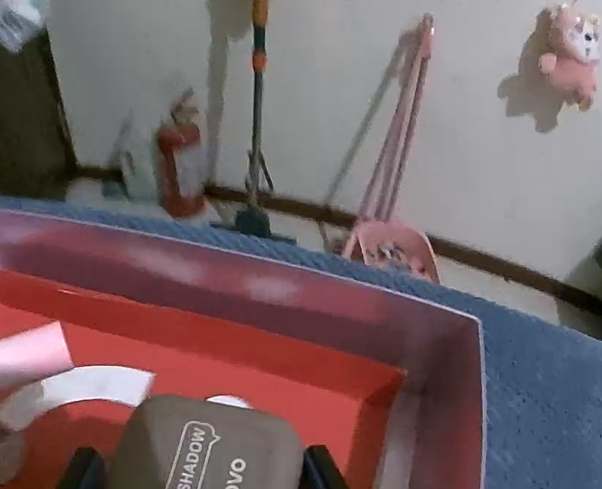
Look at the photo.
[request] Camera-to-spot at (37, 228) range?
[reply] 200 mm.
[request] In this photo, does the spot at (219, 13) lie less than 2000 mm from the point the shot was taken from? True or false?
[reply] True.
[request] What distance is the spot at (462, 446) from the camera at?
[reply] 152 mm.
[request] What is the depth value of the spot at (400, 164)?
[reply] 1235 mm.
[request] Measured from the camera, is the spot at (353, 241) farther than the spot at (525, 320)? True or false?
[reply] True.
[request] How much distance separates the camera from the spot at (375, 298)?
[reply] 187 mm.
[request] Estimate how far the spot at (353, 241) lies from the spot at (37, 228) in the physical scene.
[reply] 1094 mm.
